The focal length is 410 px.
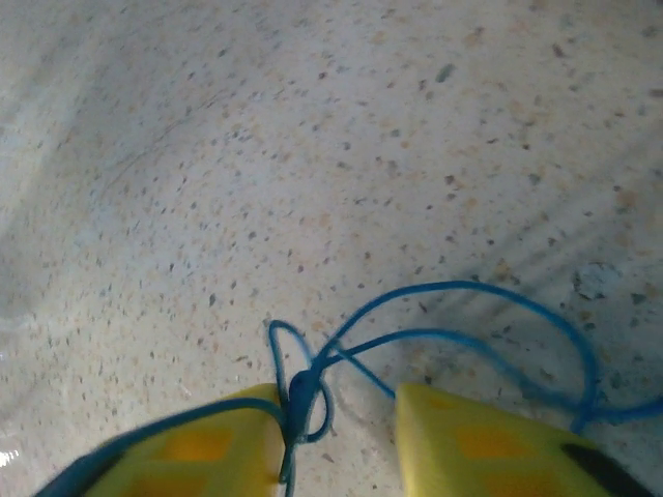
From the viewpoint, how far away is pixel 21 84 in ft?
0.885

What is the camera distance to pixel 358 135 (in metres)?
0.121

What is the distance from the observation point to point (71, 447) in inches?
7.26

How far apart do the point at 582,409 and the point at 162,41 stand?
209 millimetres

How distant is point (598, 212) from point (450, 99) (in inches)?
1.81

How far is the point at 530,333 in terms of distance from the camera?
0.090 meters

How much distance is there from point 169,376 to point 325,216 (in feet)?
0.292

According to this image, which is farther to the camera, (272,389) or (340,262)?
(340,262)

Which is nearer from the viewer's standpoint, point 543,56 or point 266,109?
point 543,56

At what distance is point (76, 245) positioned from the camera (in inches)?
8.03

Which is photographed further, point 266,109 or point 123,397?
point 123,397

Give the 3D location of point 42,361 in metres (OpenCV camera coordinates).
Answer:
(-0.151, 0.057, 0.209)

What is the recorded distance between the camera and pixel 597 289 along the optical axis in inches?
3.32

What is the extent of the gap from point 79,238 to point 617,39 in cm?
22.6

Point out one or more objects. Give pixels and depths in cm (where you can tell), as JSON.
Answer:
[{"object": "thin blue cable", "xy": [301, 391]}, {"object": "desk", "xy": [311, 155], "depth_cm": 12.9}]

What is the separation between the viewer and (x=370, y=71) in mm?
121

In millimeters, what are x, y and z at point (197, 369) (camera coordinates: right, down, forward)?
(-49, 42, 146)

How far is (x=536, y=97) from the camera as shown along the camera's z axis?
0.312 ft
